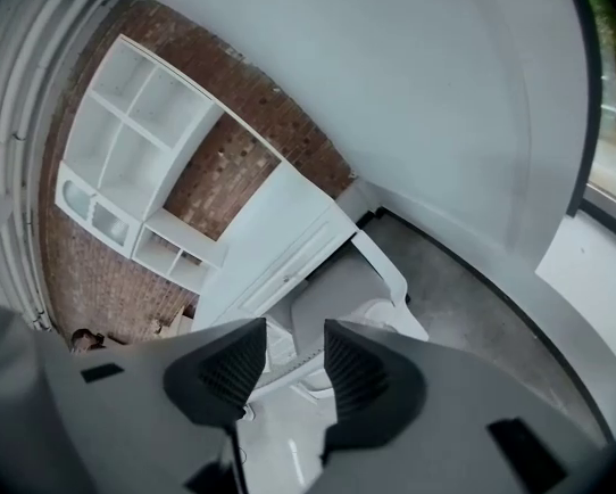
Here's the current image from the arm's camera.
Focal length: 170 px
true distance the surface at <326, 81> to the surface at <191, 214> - 107.8 cm
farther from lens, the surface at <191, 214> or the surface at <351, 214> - the surface at <351, 214>
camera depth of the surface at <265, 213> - 84.7 cm
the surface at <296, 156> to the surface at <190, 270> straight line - 105.2 cm
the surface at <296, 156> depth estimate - 99.7 cm
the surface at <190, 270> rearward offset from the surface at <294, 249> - 47.0 cm
